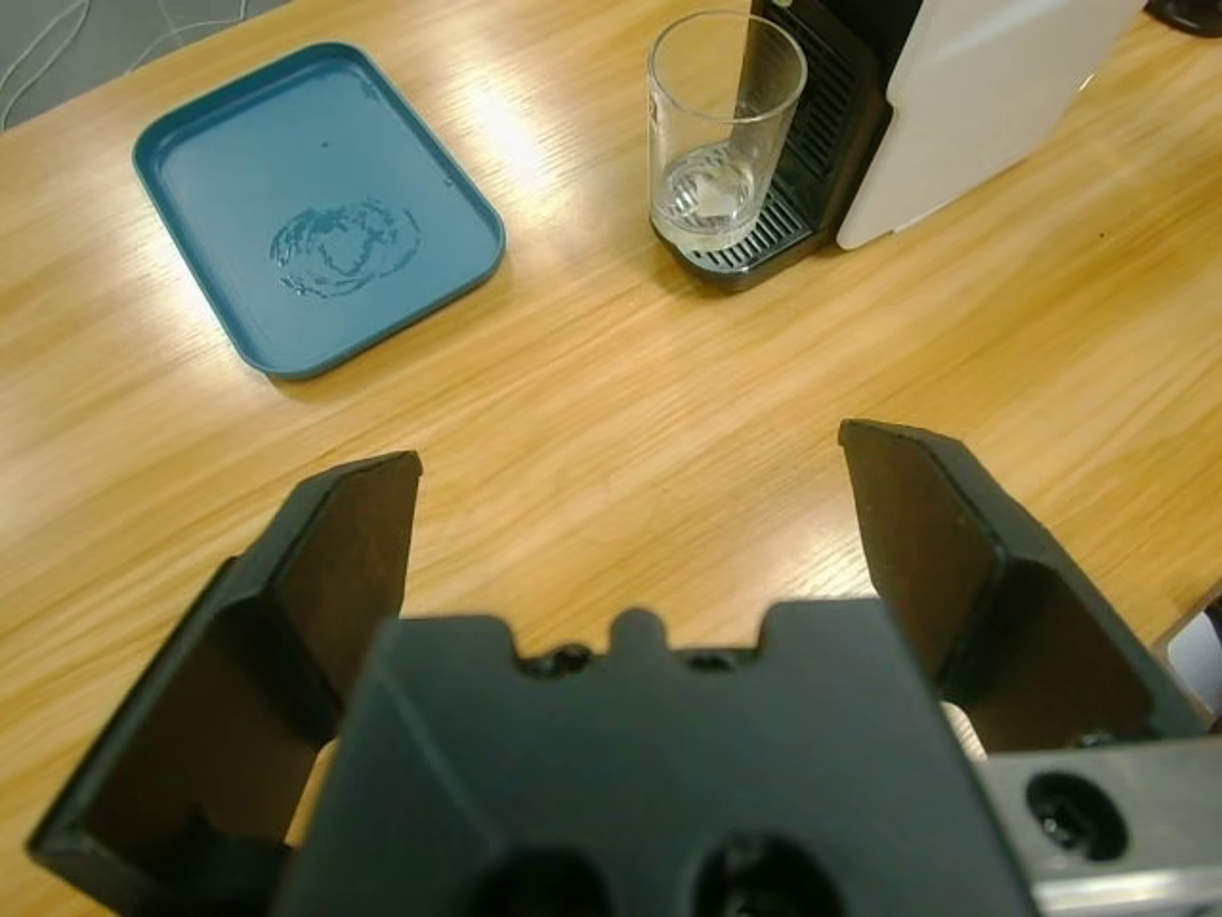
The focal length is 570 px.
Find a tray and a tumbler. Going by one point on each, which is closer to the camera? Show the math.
Tray: at (316, 201), depth: about 36.3 cm
Tumbler: at (724, 125), depth: about 24.9 cm
Compare the depths: 24.9 < 36.3
Closer: tumbler
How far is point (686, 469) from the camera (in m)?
0.31
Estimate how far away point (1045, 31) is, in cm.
25.8
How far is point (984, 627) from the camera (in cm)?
7.9
